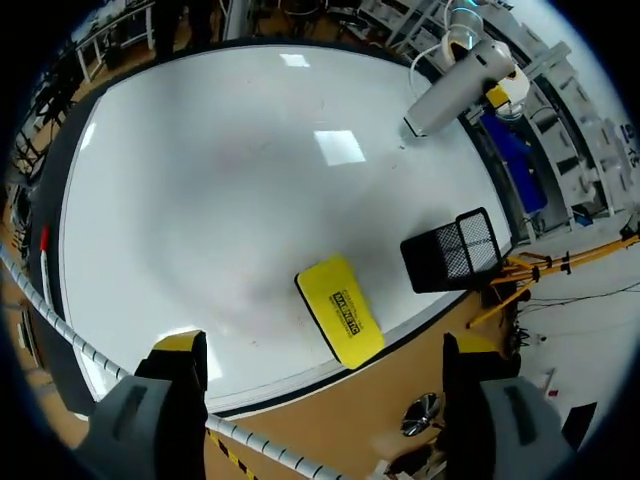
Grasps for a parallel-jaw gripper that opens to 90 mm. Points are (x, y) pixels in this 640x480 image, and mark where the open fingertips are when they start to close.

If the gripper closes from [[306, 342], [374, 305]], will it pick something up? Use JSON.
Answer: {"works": true}

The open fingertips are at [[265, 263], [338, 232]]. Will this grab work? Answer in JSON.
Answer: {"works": false, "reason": "misses"}

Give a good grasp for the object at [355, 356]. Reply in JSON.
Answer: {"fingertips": [[306, 331], [365, 296]]}

